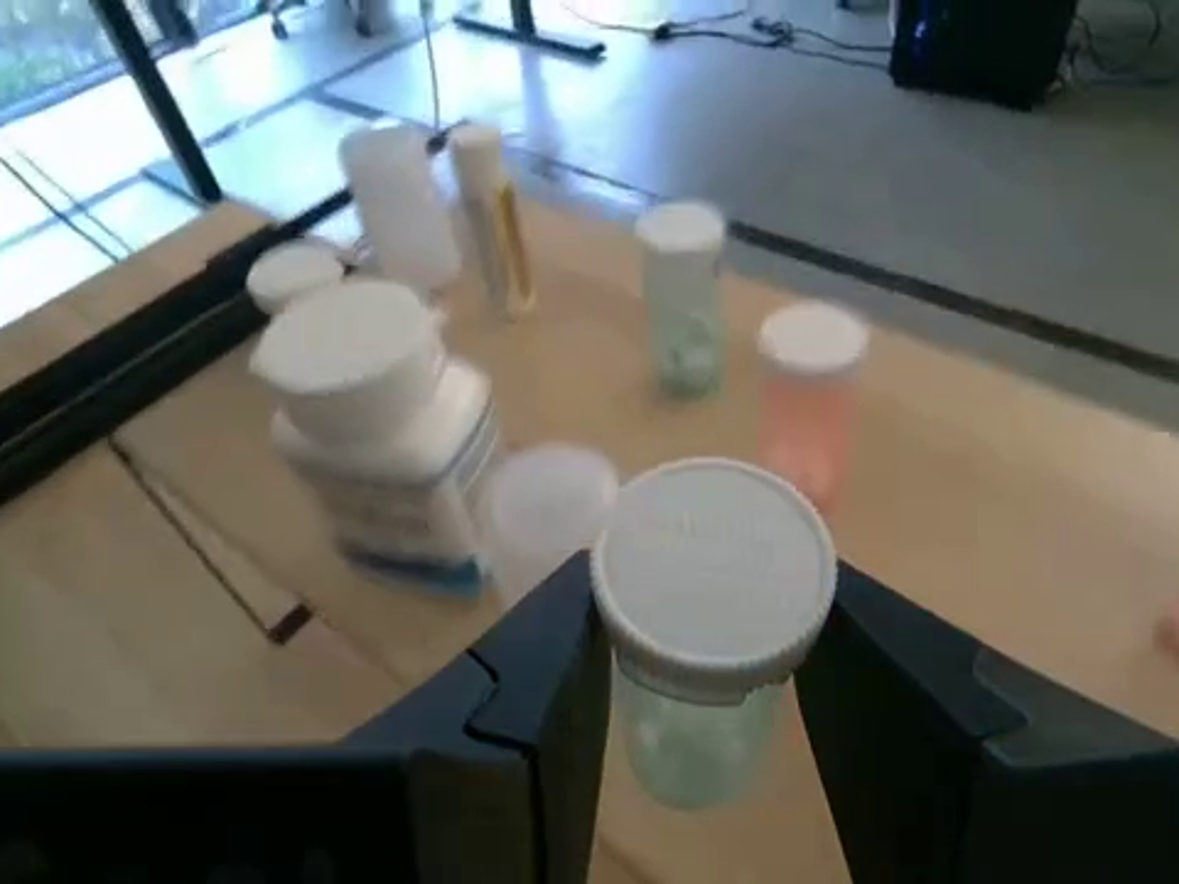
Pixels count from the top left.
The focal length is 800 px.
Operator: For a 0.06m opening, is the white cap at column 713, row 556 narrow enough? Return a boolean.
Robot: true
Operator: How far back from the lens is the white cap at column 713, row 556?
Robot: 8.5cm
